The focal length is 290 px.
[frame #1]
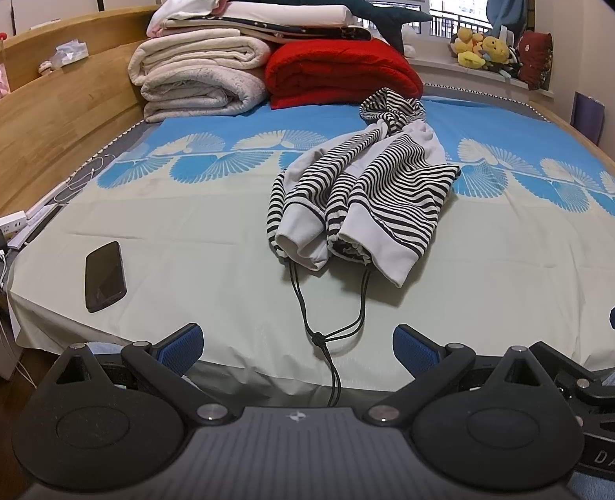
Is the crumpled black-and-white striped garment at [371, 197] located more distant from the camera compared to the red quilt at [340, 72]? no
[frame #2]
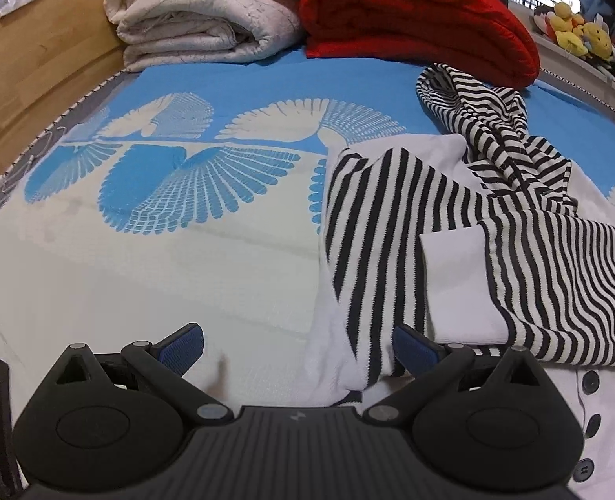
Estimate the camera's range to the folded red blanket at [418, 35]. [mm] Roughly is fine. 482
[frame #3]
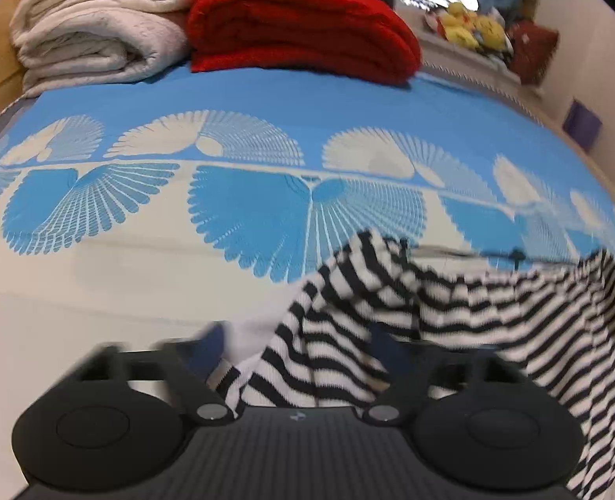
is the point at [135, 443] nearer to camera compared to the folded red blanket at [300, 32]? yes
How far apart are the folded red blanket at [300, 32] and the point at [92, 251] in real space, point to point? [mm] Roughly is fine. 621
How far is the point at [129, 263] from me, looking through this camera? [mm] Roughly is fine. 227
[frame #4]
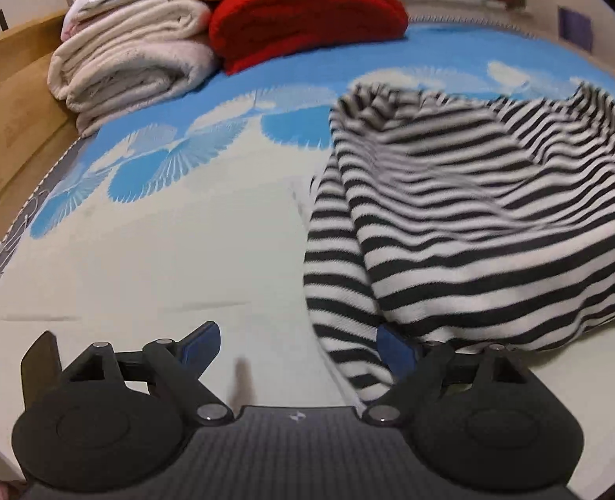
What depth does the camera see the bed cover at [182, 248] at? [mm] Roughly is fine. 279
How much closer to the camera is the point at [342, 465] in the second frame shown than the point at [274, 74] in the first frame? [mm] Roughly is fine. 906
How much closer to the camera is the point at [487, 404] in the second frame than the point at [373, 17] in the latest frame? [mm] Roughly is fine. 579
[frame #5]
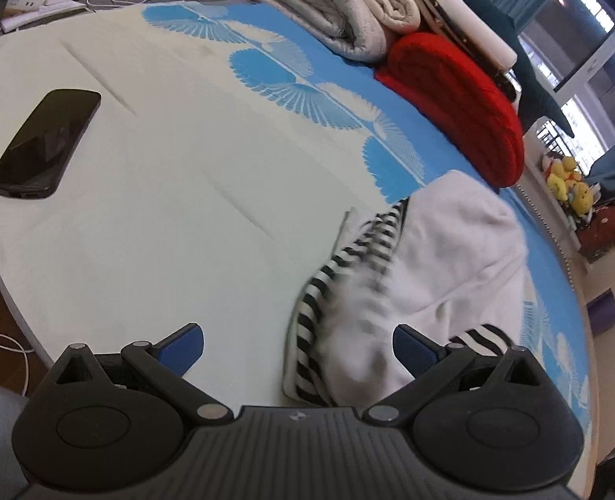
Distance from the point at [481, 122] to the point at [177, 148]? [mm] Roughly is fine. 857
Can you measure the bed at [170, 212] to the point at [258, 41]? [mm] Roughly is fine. 531
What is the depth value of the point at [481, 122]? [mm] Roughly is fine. 720
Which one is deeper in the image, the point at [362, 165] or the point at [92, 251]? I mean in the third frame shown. point at [362, 165]
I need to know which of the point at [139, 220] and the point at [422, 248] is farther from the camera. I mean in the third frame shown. point at [422, 248]
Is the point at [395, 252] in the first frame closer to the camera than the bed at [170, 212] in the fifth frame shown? no
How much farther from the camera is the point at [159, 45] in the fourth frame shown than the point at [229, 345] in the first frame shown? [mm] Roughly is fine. 274
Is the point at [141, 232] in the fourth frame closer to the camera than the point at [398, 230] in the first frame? yes
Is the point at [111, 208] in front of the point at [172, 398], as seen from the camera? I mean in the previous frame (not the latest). no
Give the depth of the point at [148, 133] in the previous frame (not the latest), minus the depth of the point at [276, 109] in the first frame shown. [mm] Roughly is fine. -467
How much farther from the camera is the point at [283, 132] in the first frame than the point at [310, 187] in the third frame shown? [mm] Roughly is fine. 510
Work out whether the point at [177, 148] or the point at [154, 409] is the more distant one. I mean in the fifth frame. point at [177, 148]
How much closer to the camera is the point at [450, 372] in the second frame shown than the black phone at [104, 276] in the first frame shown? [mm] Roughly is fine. 354
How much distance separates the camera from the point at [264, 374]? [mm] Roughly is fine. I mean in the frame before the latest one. 182
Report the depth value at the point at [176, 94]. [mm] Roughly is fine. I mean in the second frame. 497
